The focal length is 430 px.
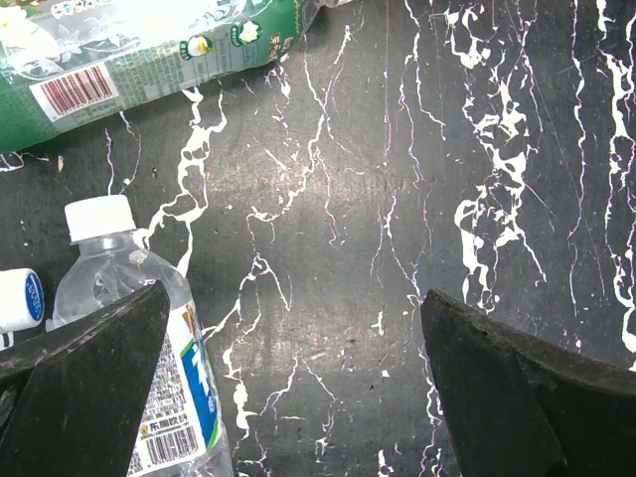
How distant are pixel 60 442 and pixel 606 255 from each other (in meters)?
0.377

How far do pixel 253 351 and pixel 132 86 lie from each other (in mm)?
165

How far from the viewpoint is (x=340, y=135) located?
0.920 ft

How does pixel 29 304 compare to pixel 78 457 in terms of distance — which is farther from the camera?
pixel 29 304

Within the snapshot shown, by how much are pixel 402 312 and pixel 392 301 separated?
0.011 metres

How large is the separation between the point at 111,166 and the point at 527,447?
0.793 ft

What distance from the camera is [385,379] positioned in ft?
0.956

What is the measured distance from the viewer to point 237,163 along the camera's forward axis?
263mm

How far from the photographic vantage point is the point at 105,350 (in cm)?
10.1

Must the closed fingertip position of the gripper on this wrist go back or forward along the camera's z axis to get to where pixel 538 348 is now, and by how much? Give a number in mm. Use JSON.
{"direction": "back", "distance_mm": 56}

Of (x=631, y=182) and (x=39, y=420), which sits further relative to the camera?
(x=631, y=182)

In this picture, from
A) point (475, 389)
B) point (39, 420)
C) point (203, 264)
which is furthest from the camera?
point (203, 264)

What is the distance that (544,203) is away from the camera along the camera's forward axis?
0.323 m

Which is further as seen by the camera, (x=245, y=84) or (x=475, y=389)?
(x=245, y=84)

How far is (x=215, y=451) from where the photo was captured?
20.6 centimetres

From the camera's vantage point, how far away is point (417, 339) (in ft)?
0.976

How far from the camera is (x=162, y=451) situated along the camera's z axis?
0.630ft

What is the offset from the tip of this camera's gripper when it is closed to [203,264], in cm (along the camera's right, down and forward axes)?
(-6.1, -0.4, 11.0)

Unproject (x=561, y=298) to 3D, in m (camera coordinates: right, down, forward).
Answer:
(0.183, 0.045, 0.329)

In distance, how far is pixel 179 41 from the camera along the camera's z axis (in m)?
0.198

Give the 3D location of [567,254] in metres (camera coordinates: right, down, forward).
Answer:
(0.188, 0.012, 0.329)

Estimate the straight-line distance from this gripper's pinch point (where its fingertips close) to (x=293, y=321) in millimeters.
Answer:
130

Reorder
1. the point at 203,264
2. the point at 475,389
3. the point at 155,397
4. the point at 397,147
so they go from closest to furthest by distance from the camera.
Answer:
the point at 475,389 → the point at 155,397 → the point at 203,264 → the point at 397,147

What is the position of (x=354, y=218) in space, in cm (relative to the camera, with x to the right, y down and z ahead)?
(2.3, -1.3, 28.4)

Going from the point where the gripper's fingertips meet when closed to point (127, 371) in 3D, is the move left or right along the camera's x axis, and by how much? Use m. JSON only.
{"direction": "left", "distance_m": 0.043}

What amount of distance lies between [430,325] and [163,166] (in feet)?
0.606

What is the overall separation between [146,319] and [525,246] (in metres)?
0.280
